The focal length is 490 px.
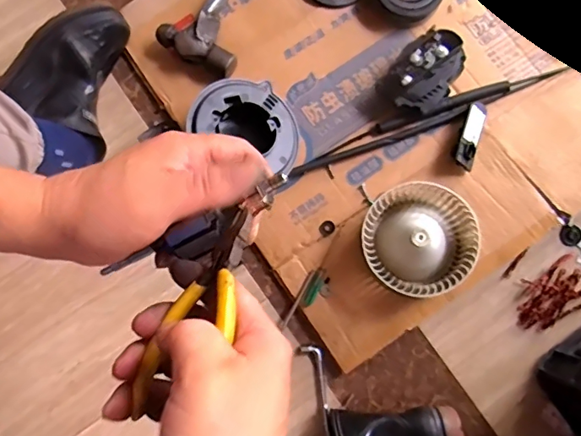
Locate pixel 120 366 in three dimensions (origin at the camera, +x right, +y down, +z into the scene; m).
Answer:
(-0.089, 0.077, 0.257)

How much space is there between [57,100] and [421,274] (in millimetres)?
563

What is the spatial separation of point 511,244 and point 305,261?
28.2 centimetres

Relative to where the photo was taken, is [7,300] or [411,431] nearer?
[411,431]

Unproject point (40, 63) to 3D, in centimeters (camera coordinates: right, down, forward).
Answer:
(-35.0, -21.6, 69.4)

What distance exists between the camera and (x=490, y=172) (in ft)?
2.289

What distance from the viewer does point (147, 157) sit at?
0.867 feet

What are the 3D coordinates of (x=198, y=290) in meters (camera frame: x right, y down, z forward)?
(-0.051, 0.040, 0.273)

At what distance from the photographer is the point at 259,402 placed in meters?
0.213

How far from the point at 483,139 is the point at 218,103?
382 millimetres

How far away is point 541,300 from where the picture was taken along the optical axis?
2.284 feet

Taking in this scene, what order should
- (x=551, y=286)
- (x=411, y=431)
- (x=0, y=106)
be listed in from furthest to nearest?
(x=551, y=286)
(x=411, y=431)
(x=0, y=106)

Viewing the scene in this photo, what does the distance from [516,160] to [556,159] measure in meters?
0.053

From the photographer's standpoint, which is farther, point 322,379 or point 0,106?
point 322,379

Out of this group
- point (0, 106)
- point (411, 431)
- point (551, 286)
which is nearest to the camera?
point (0, 106)

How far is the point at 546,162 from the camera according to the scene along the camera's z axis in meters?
0.693

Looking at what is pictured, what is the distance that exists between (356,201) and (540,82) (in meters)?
0.329

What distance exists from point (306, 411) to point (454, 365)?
22.0cm

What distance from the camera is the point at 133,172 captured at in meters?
0.253

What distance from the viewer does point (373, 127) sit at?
28.38 inches

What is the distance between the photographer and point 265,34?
75.1 cm

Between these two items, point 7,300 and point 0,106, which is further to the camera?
point 7,300

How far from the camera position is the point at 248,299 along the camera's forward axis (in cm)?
26.2
